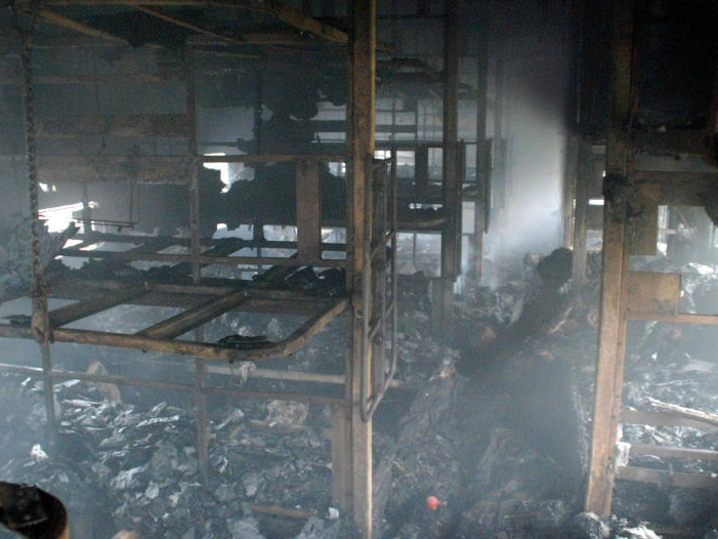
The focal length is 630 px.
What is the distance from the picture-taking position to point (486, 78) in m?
12.2

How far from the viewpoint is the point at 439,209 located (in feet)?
30.6

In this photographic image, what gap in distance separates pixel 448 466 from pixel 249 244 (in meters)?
3.35

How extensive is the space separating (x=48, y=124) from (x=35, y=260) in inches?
99.3

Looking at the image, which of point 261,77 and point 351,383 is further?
point 261,77

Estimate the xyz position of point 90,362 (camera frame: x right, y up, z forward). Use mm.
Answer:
(-3379, -1172, 8047)

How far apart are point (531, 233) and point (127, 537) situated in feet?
64.0

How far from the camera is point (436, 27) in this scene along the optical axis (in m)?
13.6

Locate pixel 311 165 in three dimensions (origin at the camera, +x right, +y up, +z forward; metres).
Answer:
(-0.37, 0.82, 5.03)

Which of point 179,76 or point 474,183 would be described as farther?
point 474,183

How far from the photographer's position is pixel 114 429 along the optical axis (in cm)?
678

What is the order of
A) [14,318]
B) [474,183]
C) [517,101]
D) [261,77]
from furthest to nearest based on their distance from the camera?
[517,101]
[474,183]
[261,77]
[14,318]

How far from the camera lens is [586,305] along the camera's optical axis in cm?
901

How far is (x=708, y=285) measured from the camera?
33.8ft

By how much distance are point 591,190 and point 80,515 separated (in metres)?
8.06

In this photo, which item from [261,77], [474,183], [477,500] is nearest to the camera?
[477,500]

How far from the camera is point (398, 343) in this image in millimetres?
8766

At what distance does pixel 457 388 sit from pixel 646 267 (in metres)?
4.51

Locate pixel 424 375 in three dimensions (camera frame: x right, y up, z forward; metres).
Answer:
(0.84, -1.36, 8.02)

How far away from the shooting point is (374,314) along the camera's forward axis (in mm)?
5586

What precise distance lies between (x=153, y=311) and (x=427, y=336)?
4372mm

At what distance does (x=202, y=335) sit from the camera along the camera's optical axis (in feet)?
20.9

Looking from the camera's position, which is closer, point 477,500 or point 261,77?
point 477,500
